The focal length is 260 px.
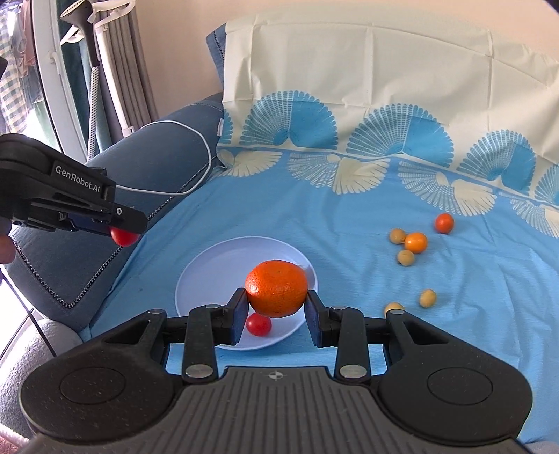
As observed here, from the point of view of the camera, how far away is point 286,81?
0.565 metres

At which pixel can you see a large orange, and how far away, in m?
[276, 288], 0.122 m

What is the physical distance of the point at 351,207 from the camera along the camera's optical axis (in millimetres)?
483

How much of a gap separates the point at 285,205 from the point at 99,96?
71.2 centimetres

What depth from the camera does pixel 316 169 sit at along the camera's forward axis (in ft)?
1.912

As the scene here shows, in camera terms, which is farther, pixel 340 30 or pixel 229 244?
pixel 340 30

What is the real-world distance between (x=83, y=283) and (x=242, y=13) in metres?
0.834

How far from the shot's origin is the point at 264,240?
0.407 m

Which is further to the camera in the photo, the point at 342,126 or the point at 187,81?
the point at 187,81

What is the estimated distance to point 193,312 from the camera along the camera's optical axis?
0.293ft

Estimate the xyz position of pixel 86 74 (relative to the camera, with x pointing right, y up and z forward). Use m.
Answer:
(-0.653, 0.546, 0.585)

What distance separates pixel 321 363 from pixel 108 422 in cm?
26.0

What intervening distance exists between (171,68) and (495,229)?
3.749 feet

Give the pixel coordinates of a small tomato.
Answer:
(259,324)

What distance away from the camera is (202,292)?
0.353 m

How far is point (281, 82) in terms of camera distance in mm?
570

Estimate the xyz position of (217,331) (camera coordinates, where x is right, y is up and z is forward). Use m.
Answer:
(-0.022, -0.036, 0.091)

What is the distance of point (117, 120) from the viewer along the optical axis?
73.7 cm

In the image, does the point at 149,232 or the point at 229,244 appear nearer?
the point at 229,244
